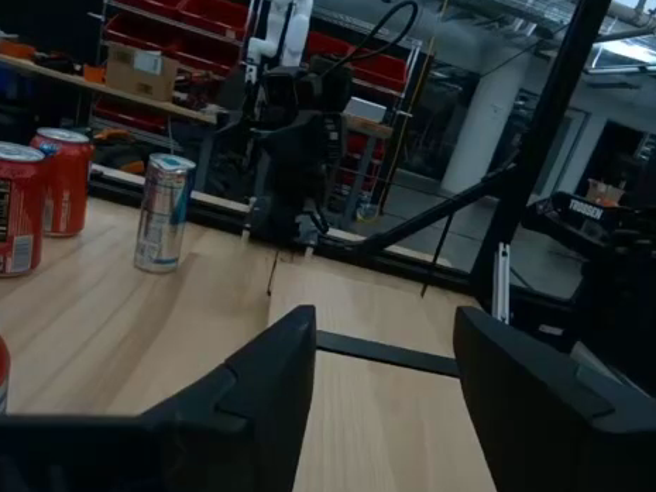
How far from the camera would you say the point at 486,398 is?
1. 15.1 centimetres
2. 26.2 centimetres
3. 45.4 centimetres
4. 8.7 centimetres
4
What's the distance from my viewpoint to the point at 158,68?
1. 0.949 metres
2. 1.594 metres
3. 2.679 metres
3
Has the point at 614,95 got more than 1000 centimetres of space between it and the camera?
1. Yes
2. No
2
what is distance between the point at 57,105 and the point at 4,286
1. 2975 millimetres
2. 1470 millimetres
1
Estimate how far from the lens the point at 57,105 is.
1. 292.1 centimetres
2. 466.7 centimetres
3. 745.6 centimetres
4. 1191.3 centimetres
1
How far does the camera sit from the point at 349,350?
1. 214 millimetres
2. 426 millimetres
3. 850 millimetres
2
